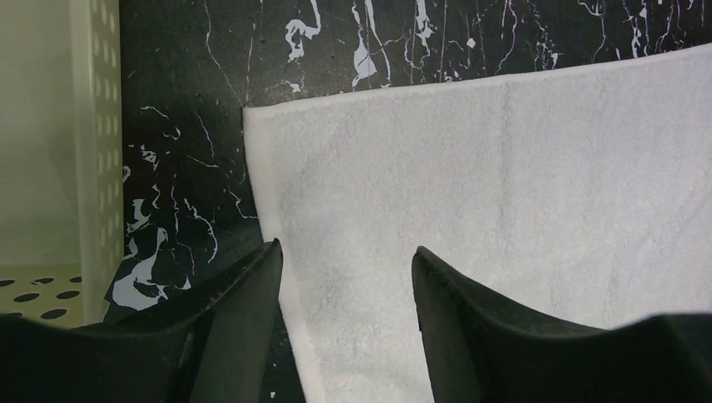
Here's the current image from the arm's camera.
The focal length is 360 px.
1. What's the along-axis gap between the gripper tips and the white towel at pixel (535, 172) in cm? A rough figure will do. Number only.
12
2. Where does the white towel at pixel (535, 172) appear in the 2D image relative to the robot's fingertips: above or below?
Above.
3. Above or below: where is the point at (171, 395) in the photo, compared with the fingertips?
Below.
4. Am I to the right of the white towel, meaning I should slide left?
No.
